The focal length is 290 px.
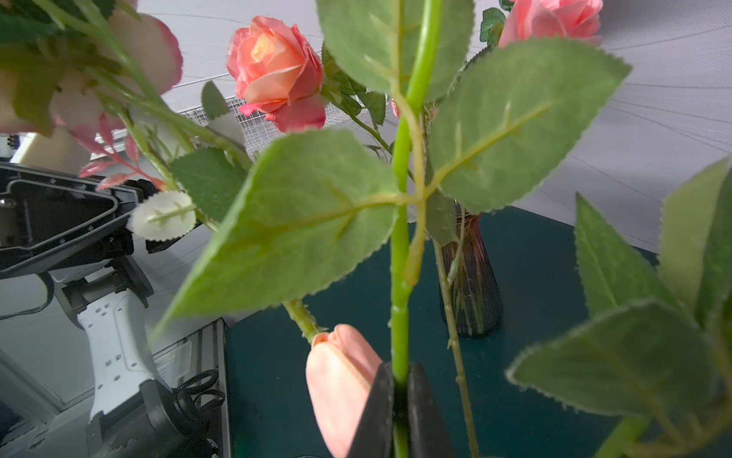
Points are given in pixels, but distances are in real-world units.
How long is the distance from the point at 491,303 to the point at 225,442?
0.44 metres

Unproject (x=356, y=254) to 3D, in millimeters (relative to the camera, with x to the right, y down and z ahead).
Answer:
(-2, 6, 75)

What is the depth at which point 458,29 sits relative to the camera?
2.73 inches

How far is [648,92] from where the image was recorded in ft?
1.36

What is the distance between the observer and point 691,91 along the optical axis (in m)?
0.37

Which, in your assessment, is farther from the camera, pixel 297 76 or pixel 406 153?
pixel 297 76

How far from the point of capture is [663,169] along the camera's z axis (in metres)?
0.44

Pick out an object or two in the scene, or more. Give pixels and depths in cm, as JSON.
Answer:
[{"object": "bright green stem", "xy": [400, 254], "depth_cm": 8.2}]

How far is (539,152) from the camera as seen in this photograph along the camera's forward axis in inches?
2.65

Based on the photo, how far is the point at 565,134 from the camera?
65 mm

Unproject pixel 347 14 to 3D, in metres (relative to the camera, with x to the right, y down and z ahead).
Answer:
(-0.004, -0.049, 0.070)

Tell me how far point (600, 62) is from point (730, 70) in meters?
0.53

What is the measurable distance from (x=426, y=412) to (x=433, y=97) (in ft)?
0.24

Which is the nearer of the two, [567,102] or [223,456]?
[567,102]

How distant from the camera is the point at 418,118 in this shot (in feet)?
0.24

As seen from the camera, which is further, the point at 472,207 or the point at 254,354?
the point at 254,354

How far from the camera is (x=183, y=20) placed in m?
0.54
